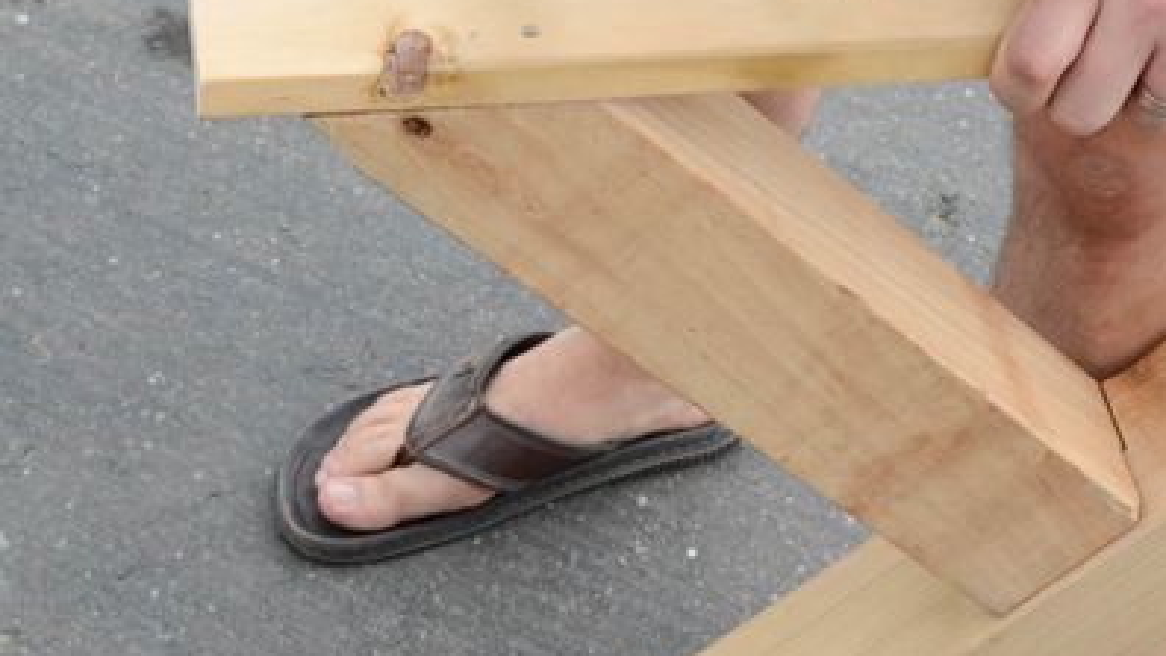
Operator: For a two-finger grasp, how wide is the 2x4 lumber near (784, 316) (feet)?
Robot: 0.3
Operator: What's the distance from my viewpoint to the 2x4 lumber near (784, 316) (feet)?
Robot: 4.9
